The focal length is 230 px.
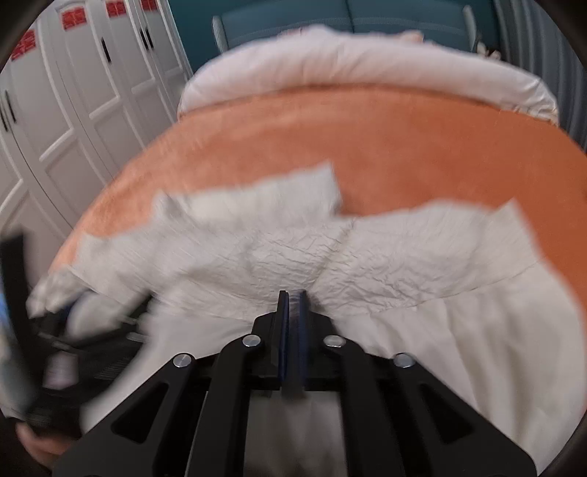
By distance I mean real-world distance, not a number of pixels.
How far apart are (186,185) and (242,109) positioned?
1.417 ft

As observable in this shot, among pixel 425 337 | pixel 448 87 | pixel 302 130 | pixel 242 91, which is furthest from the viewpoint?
pixel 242 91

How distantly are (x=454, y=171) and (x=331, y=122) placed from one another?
25.7cm

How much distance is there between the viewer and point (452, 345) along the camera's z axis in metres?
0.086

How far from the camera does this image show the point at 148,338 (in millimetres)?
112

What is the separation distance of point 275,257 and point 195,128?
2.235 ft

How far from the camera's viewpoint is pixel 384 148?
29.8 centimetres

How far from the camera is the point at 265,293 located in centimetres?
13.4

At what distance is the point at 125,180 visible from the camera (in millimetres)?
480

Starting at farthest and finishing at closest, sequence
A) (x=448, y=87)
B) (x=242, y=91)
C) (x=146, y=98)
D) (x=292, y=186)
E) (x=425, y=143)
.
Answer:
1. (x=146, y=98)
2. (x=242, y=91)
3. (x=448, y=87)
4. (x=425, y=143)
5. (x=292, y=186)

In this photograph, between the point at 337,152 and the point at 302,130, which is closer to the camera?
the point at 337,152

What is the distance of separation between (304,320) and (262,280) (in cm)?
4.9

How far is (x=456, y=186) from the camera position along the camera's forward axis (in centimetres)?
21.6

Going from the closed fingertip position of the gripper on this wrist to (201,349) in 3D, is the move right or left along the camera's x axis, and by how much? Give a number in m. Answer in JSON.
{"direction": "left", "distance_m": 0.051}

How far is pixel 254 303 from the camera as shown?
133 millimetres

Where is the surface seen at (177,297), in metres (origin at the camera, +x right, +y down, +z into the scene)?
(-0.080, 0.041, 0.141)

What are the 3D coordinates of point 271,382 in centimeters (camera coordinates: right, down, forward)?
(-0.7, 4.7, 6.3)

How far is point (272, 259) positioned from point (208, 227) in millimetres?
82

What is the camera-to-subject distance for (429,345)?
0.302 feet

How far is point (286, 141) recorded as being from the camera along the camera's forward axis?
37.5 centimetres

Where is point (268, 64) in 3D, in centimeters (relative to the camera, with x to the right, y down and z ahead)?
(-8.1, -61.6, 61.4)

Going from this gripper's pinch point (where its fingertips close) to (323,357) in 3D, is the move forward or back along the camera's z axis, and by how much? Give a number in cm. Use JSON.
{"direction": "back", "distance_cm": 5.7}

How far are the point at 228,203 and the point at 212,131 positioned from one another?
0.454 meters

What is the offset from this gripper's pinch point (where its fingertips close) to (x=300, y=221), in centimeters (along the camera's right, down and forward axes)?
(0.6, -5.0, 4.0)

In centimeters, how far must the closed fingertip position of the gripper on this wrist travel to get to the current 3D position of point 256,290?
2.4

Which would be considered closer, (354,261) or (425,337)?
(425,337)

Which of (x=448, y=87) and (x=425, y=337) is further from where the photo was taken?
(x=448, y=87)
